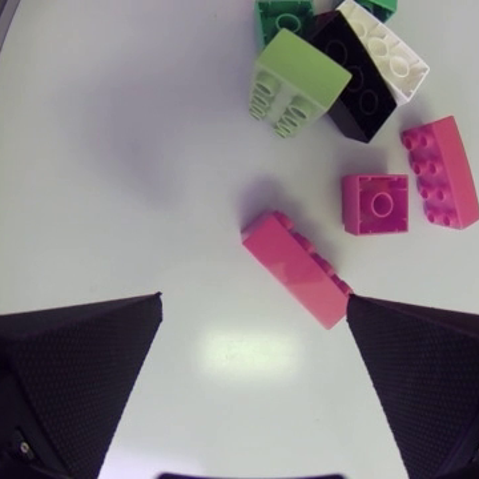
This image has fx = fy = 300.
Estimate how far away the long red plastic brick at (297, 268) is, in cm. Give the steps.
Physical size ~ 2.1 cm
Endpoints: (282, 284), (314, 252)
Size in the image = sqrt((314 - 282)**2 + (284 - 252)**2) = 45 px
Distance from the camera = focal length * physical size / size in the image = 300 * 2.1 / 45 = 14.0 cm
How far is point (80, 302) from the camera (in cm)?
16.4
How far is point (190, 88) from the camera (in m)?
0.15
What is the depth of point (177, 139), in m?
0.16
